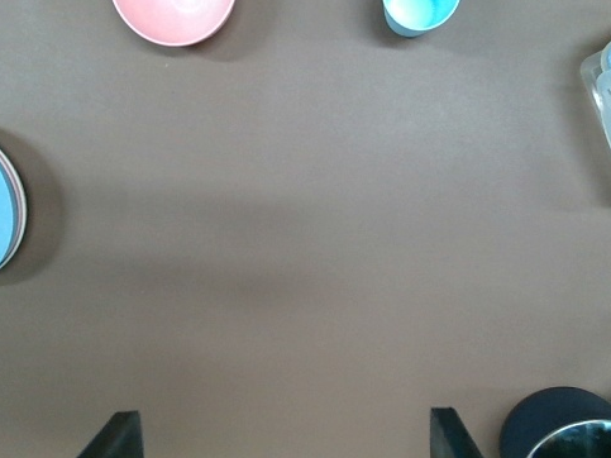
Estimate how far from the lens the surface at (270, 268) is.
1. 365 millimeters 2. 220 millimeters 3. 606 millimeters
3. 606 millimeters

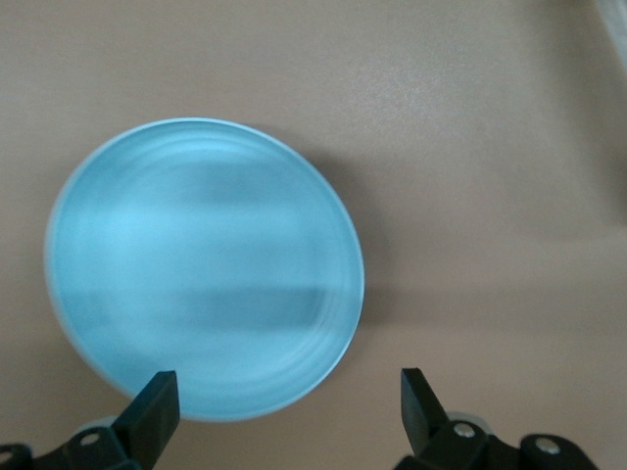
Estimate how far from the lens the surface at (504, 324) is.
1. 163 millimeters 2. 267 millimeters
2. 267 millimeters

